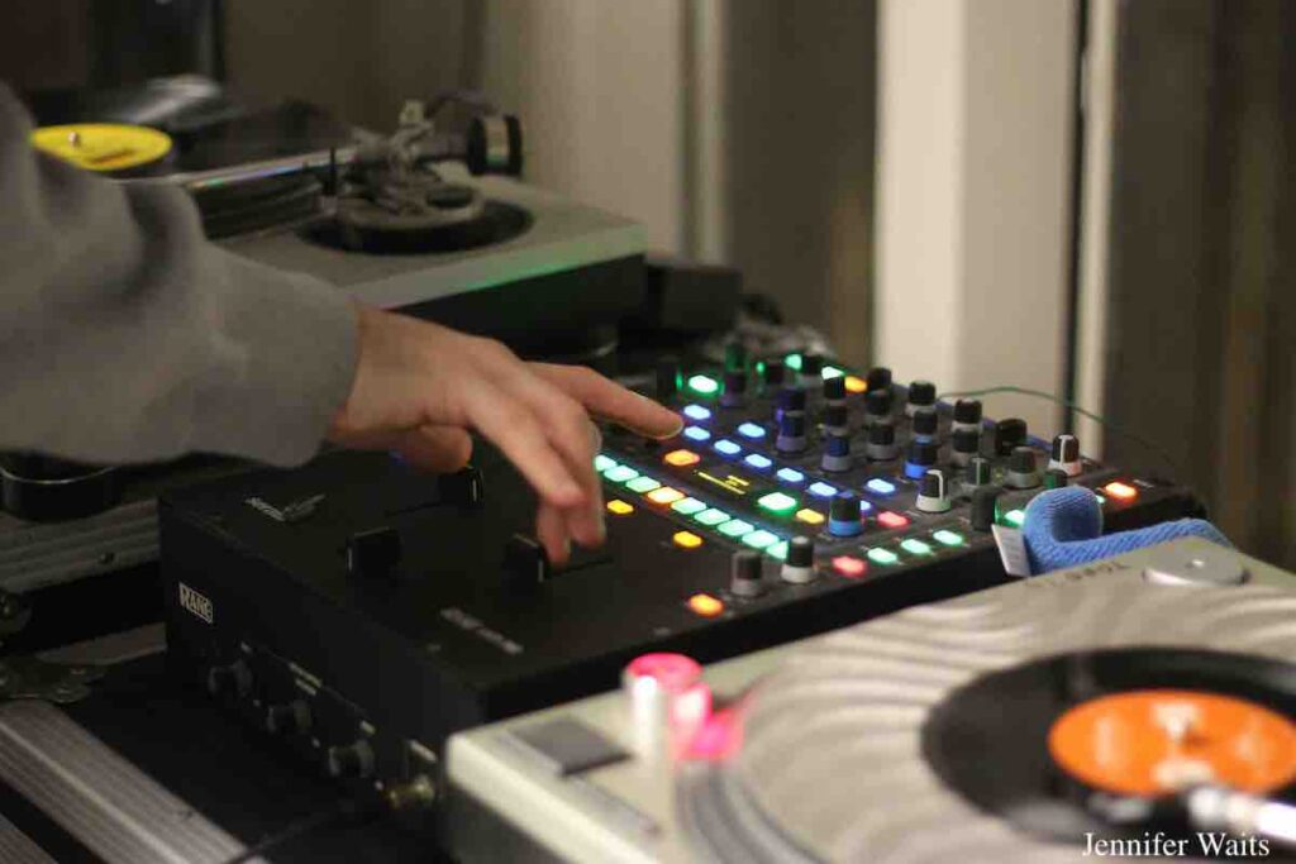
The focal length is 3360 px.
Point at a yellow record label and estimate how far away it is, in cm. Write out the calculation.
Location: (103, 146)
Endpoints: (32, 142), (170, 148)
Size in pixels = sqrt((170 - 32)^2 + (148 - 142)^2) = 138 px
Actual size: about 9.2 cm
Distance from the camera = focal length * actual size / size in pixels = 3360 * 9.2 / 138 = 224.0 cm
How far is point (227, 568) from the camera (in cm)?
184.9
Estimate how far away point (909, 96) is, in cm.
223.8
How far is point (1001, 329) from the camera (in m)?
2.283
